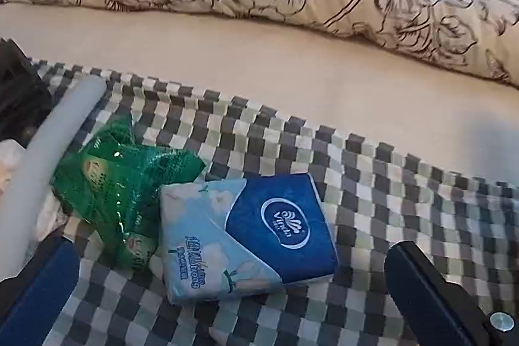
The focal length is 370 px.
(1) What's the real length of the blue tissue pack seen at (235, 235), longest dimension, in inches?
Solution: Roughly 3.0 inches.
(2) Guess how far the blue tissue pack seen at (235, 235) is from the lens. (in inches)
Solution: Approximately 5.9 inches.
